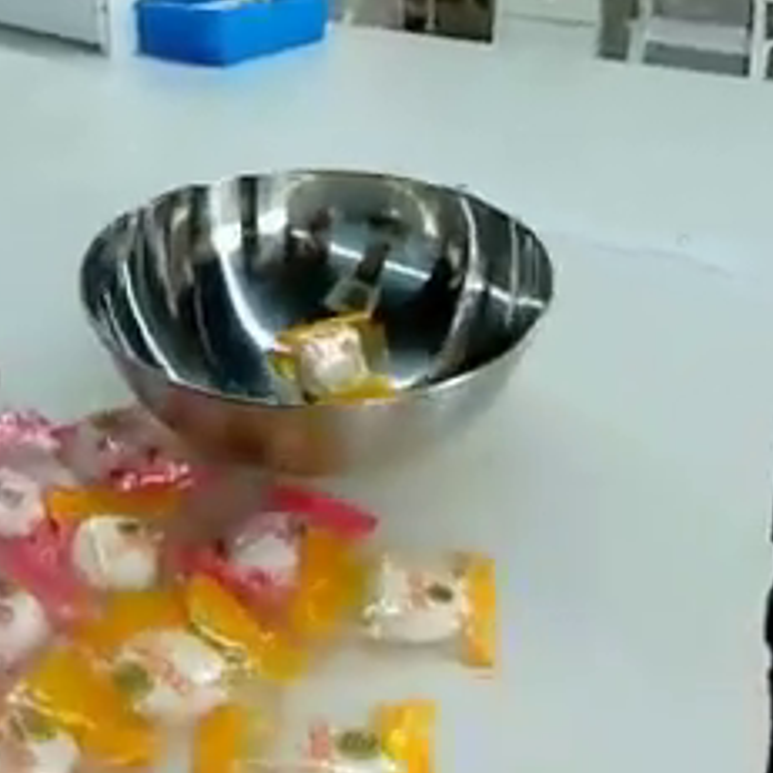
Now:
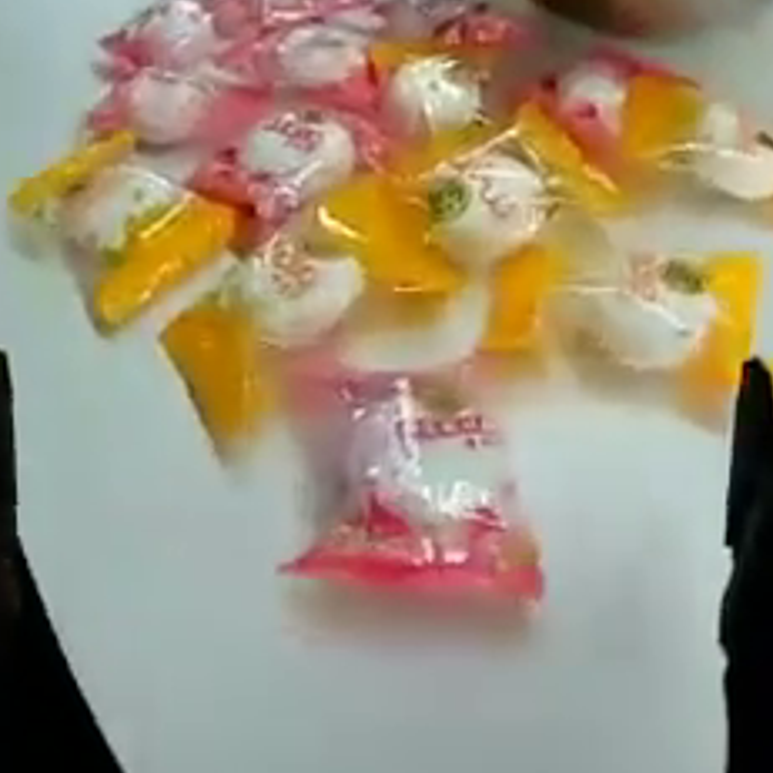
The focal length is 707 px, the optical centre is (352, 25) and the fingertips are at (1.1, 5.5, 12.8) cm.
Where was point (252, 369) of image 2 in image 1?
out of view
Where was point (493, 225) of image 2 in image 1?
[179, 702]
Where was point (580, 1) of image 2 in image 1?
[249, 459]
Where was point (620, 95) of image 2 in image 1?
[291, 556]
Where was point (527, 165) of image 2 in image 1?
[204, 642]
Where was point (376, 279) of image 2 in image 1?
[87, 750]
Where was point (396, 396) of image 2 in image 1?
out of view
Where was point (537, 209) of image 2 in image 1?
[218, 679]
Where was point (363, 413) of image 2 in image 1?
out of view
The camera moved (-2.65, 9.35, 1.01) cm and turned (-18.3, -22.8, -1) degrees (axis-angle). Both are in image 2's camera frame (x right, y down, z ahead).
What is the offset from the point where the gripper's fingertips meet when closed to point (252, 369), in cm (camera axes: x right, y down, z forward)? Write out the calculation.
Same point in image 1: out of view, so can't triangulate
Depth by eye ≈ 15.3 cm
Right of the camera ≈ -2.4 cm
Down from the camera ≈ 8.2 cm
Offset = (right, down, depth) - fingertips = (-2.4, 8.2, 15.3) - (1.1, 5.5, 12.8) = (-3.5, 2.7, 2.5) cm
Between the fingers? no
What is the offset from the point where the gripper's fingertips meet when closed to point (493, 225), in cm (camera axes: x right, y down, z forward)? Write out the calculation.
Same point in image 1: (179, 702)
Lens distortion: too large to triangulate
Depth by eye ≈ 18.7 cm
Right of the camera ≈ 3.9 cm
Down from the camera ≈ 5.5 cm
Offset = (right, down, depth) - fingertips = (3.9, 5.5, 18.7) - (1.1, 5.5, 12.8) = (2.8, 0.0, 5.9) cm
Between the fingers? no
